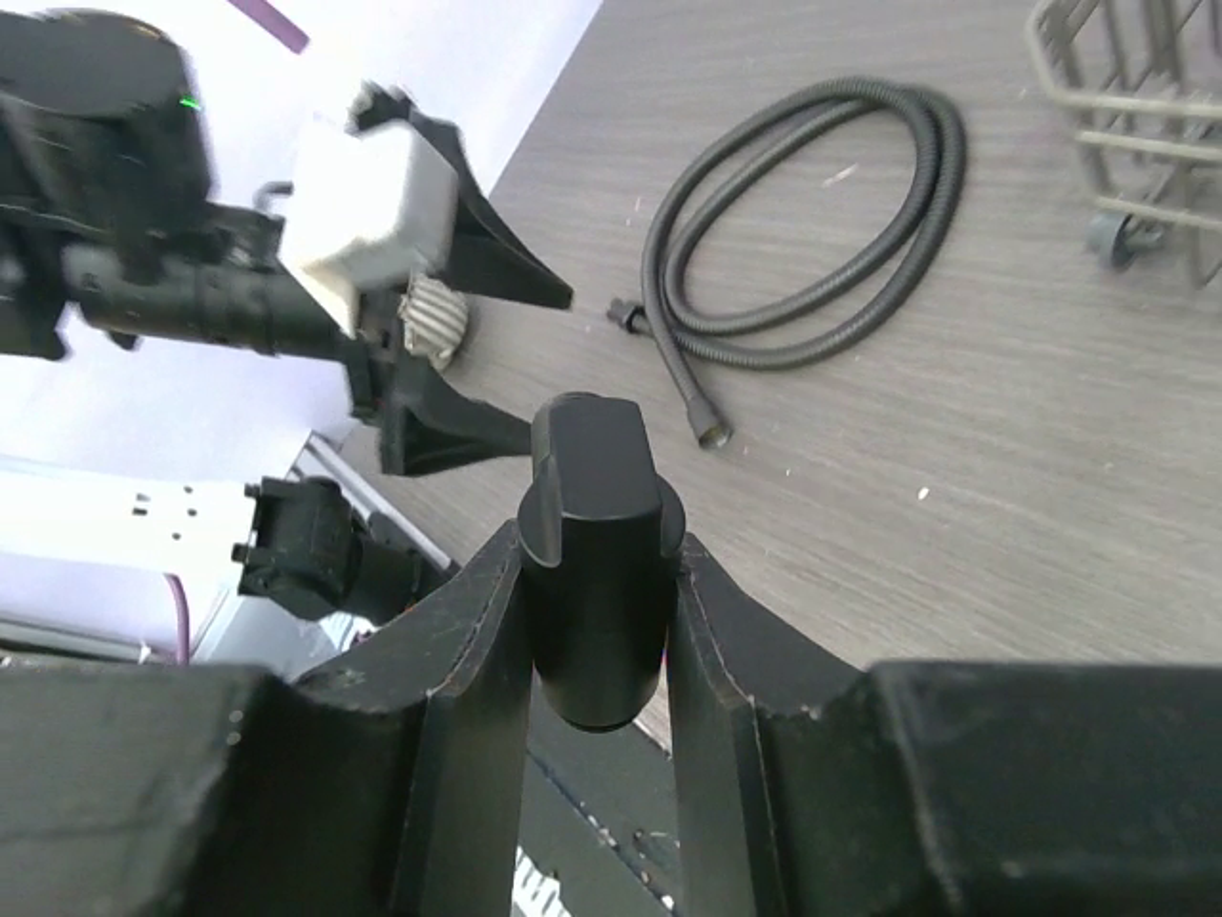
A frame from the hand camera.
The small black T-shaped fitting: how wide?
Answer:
0.9 inches
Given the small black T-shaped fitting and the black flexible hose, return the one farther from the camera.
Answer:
the black flexible hose
